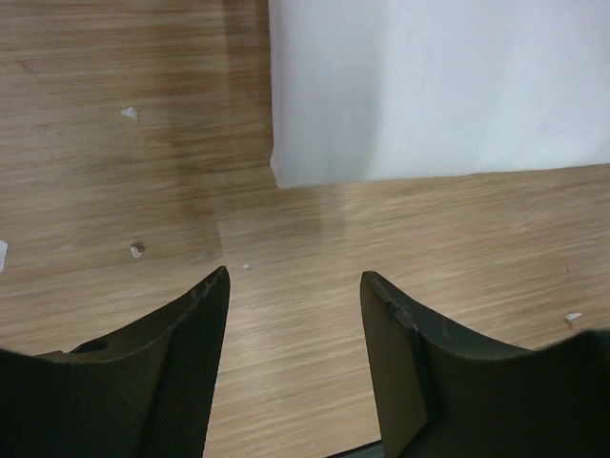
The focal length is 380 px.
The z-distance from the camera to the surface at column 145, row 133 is 0.125 metres.
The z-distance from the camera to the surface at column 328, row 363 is 0.220 metres.
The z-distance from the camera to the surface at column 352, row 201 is 0.164 metres.
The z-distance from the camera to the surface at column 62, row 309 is 0.151 metres.
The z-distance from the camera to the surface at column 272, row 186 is 0.149 metres.
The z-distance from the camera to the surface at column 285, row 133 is 0.110 metres.
